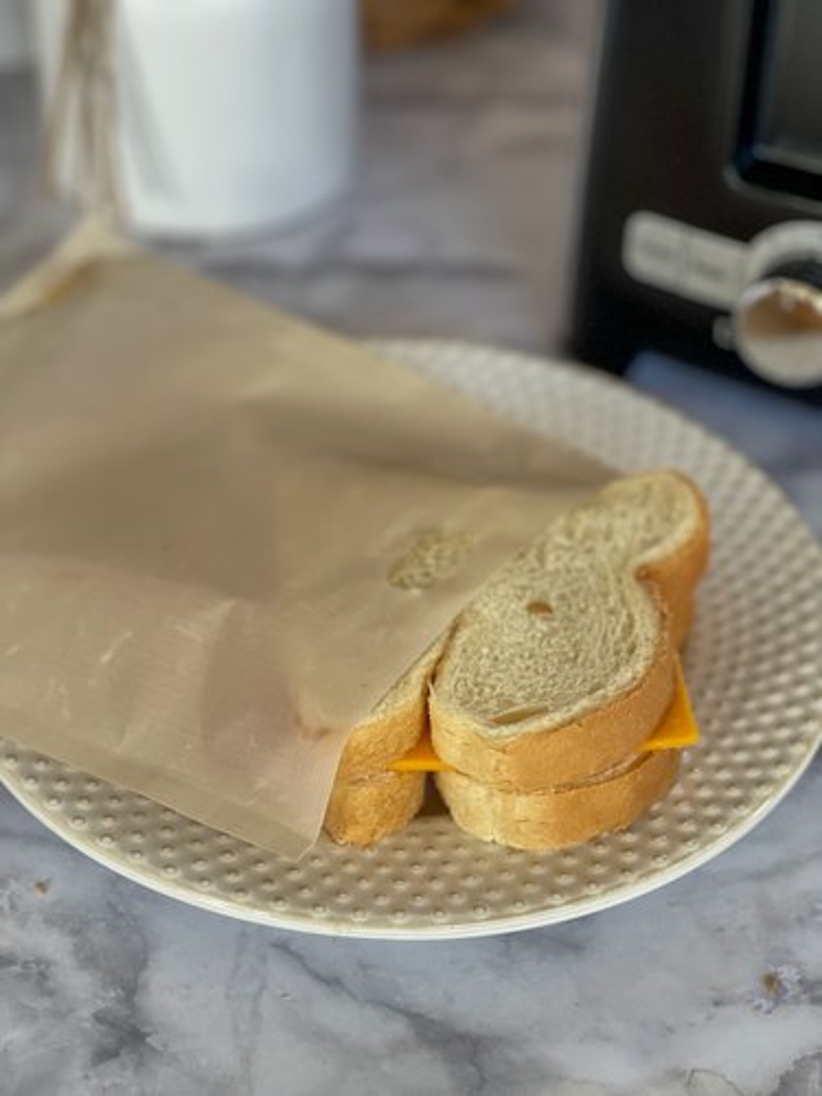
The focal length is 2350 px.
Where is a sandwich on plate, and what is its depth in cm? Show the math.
Position in the image: (549, 682)
Edges: (378, 840), (706, 511)
Span in pixels = sqrt((706 - 378)^2 + (840 - 511)^2) = 465 px
Actual span ≈ 13.3 cm
Depth = focal length * actual span / span in pixels = 2350 * 13.3 / 465 = 67.2 cm
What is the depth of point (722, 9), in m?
0.76
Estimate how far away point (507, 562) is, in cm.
72.2
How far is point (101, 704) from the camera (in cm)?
66.6
